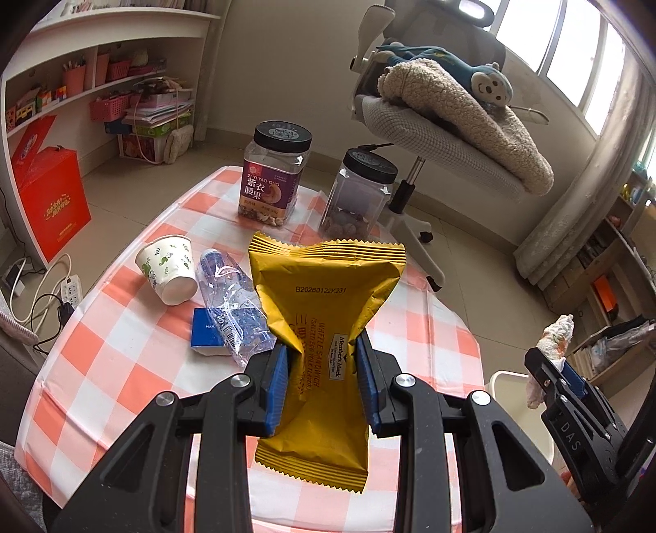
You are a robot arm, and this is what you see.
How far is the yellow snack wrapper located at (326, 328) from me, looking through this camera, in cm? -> 11.1 cm.
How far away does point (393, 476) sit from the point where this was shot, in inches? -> It's roughly 8.5 in from the lens.
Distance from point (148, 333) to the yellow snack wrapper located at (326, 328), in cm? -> Close to 26.5 cm.
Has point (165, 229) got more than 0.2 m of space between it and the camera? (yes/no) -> Yes.
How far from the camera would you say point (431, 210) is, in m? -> Maybe 1.305 m.
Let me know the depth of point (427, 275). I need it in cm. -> 87.8 cm.
